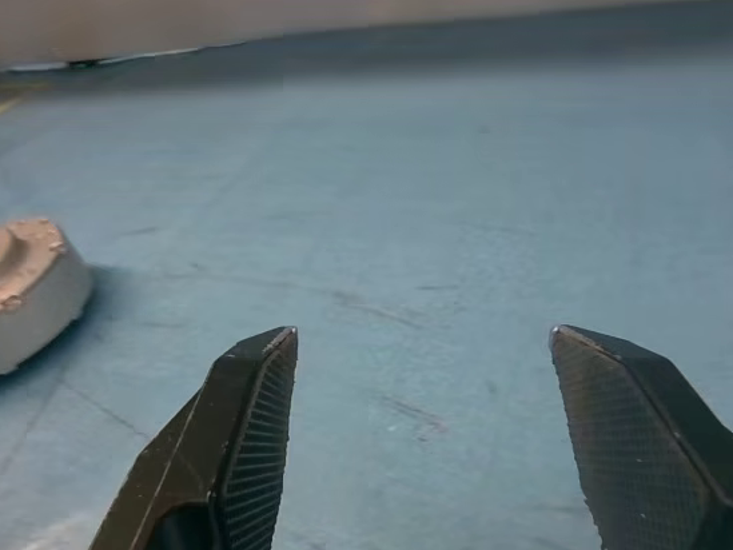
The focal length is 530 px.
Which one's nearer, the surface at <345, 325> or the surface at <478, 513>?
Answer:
The surface at <478, 513>
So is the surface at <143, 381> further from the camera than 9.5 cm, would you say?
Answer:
Yes
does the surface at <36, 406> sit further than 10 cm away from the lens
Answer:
Yes
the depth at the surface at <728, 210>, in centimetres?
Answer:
23.2 cm
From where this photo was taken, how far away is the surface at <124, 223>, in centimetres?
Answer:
33.0 cm
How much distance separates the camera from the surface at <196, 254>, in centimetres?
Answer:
28.5 cm
